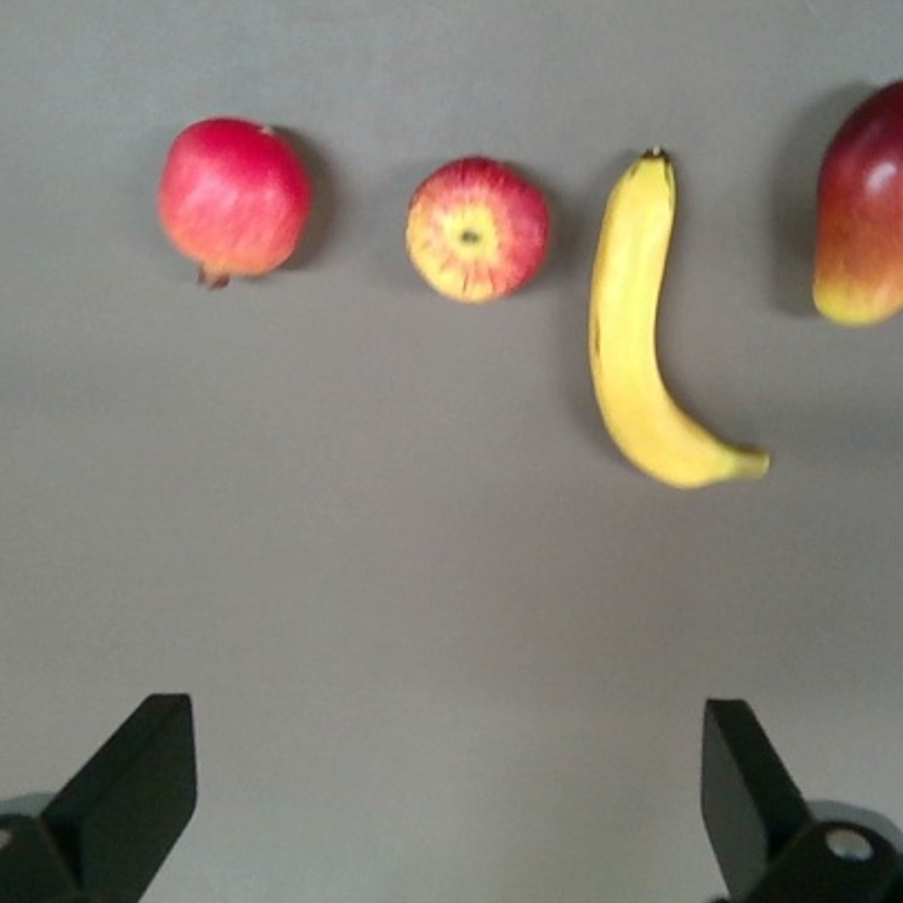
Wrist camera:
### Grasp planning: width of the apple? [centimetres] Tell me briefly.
Probably around 6.9 cm.

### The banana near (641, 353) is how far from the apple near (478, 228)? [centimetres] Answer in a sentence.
That's roughly 11.1 cm.

